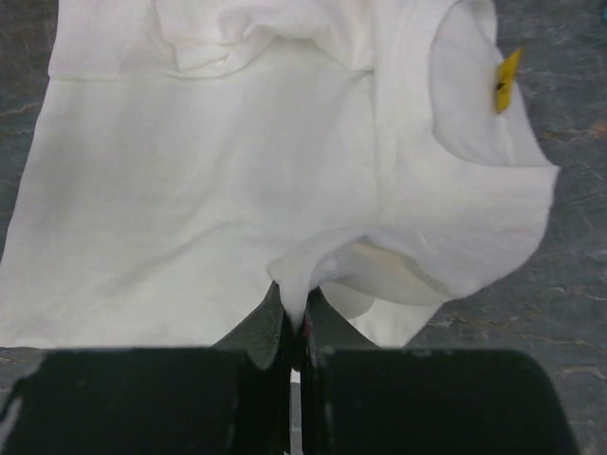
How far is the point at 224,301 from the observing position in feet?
0.98

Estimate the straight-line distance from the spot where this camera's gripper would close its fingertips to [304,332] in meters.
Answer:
0.06

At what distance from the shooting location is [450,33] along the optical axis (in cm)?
28.8

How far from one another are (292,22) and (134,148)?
0.17m

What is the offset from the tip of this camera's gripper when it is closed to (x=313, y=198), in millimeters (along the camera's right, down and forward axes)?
(12, -46, 162)

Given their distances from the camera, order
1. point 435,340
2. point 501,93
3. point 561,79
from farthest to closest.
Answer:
point 561,79, point 435,340, point 501,93

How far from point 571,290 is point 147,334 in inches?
13.46

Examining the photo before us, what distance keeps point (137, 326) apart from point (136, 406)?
0.990 feet

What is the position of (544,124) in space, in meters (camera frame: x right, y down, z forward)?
(0.206, -0.088, 0.312)

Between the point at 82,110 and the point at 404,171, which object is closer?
the point at 404,171

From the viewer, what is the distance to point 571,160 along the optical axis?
30.6 centimetres

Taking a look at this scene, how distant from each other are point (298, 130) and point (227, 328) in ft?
0.58

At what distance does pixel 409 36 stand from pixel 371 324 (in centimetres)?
22.7

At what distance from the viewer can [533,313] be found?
0.29m

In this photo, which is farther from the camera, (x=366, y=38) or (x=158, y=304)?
(x=366, y=38)

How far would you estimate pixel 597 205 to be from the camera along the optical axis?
0.30 m

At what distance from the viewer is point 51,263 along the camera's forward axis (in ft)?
1.03

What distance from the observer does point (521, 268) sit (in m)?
0.30

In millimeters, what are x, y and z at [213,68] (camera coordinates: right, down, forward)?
(-78, -142, 328)

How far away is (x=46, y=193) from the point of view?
32.2cm

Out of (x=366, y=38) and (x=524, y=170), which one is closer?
(x=524, y=170)

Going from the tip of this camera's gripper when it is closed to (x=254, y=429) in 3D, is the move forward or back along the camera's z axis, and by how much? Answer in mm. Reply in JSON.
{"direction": "back", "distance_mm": 103}

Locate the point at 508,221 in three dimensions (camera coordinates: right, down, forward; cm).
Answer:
(14.8, -0.5, 26.4)

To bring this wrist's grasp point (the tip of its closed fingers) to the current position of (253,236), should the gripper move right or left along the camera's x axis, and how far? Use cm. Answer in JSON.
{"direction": "left", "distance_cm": 3.8}

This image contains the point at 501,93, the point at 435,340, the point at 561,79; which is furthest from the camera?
the point at 561,79

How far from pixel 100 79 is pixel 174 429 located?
1.256 feet

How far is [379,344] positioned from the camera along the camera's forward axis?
28.5cm
